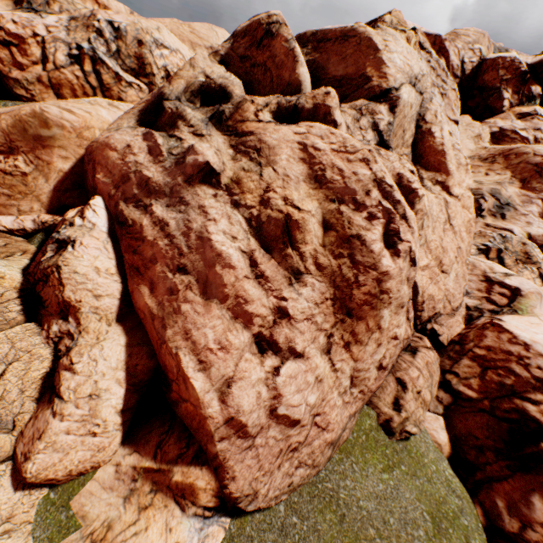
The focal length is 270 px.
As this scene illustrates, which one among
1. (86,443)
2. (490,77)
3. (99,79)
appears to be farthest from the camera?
(99,79)

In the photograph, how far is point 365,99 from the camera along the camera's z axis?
320 inches

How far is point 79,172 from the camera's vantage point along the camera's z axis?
23.2 feet

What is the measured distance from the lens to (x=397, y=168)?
746cm

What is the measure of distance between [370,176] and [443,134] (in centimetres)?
625

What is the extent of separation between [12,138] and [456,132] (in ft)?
58.4

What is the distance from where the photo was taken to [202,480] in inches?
185

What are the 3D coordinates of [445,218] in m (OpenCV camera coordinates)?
(5.85, -1.79, 9.16)

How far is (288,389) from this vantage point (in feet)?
15.7

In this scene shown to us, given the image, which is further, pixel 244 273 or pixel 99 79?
pixel 99 79

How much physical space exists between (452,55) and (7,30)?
6193cm

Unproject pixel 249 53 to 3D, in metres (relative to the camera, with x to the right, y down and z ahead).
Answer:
(-0.67, -6.46, 8.03)

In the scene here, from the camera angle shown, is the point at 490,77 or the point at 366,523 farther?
the point at 490,77

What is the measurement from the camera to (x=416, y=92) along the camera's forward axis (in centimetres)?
891

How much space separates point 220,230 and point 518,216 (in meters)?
16.2

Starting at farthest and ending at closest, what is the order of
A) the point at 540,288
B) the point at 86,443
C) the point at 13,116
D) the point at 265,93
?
the point at 540,288, the point at 265,93, the point at 13,116, the point at 86,443

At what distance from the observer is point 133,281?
5.73 meters

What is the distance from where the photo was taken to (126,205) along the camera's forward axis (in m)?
6.06

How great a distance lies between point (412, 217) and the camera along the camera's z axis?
5.49 metres

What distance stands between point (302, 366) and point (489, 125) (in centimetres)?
2520

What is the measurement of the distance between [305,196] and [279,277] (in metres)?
1.85

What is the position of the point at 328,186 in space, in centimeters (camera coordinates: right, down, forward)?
(120, -178, 567)

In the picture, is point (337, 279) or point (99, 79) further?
point (99, 79)
